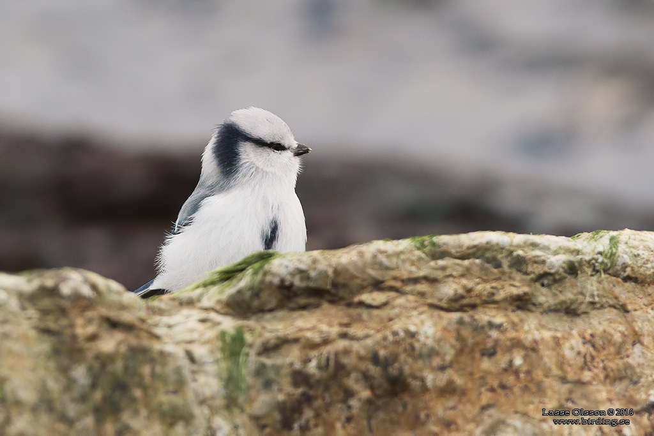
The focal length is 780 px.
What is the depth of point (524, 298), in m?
0.191
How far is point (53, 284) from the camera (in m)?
0.166
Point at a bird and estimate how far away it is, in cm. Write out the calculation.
Pixel: (236, 202)
Edge pixels: (145, 297), (287, 125)
Size in pixels = √((287 − 145)² + (297 − 125)²) = 223 px
True size ≈ 7.0 cm
Depth = focal length × true size ÷ size in pixels = 780 × 7.0 ÷ 223 = 24.5 cm
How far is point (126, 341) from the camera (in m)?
0.170
